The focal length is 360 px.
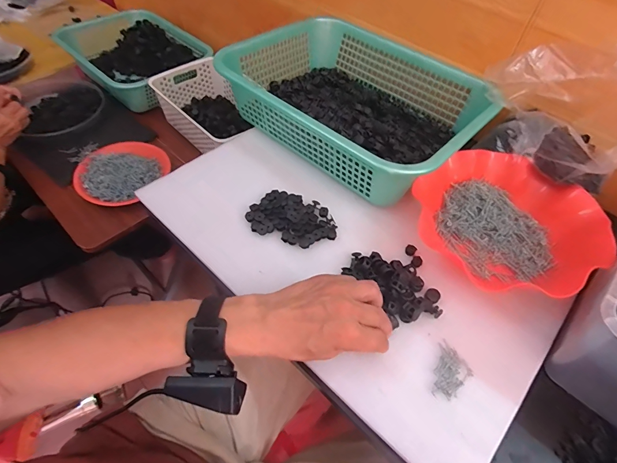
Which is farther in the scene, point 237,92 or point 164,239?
point 164,239

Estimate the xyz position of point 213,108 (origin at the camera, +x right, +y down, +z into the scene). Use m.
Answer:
(-0.254, -0.331, 0.966)

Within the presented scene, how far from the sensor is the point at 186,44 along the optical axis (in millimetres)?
1082

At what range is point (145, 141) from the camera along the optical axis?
35.18 inches

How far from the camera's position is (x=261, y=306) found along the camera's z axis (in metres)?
0.342

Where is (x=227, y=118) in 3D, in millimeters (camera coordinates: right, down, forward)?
(-201, -283, 895)

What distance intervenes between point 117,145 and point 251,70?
0.412 meters

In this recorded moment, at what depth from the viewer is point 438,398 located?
36.2cm

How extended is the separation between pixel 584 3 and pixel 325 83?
1.253 ft

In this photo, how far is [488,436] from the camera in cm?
34.0

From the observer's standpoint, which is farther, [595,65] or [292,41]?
[292,41]

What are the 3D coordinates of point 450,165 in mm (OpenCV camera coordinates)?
(203, -94, 513)

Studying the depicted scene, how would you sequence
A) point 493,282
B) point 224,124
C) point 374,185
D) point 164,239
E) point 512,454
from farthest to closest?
1. point 164,239
2. point 224,124
3. point 374,185
4. point 493,282
5. point 512,454

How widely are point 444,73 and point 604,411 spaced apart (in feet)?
1.665

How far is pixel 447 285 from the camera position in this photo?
1.435ft

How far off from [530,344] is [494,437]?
113 millimetres

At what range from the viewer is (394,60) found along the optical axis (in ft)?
2.130

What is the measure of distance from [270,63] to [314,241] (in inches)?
14.54

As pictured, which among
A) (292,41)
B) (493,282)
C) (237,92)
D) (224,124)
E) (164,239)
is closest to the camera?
(493,282)

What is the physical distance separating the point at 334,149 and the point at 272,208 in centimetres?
11.6

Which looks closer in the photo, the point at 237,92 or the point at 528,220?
the point at 528,220

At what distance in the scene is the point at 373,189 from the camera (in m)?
0.488

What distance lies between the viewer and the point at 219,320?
32.9 cm
